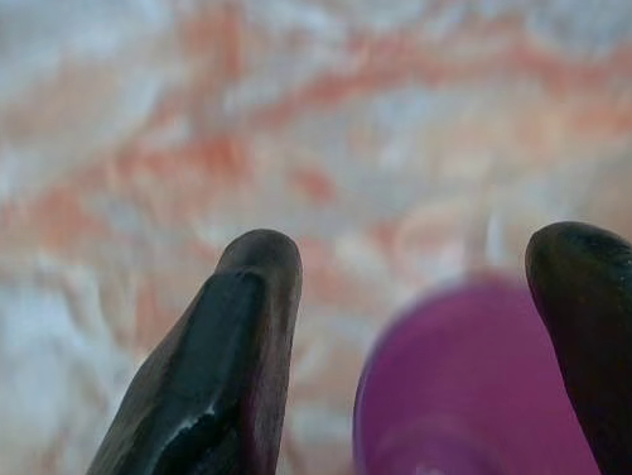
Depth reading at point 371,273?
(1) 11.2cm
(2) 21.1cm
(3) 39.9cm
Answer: 2
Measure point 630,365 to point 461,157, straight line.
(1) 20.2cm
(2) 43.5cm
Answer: 1
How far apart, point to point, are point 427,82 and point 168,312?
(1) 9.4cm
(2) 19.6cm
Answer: 2
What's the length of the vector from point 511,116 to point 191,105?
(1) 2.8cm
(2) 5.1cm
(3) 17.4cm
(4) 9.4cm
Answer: 3
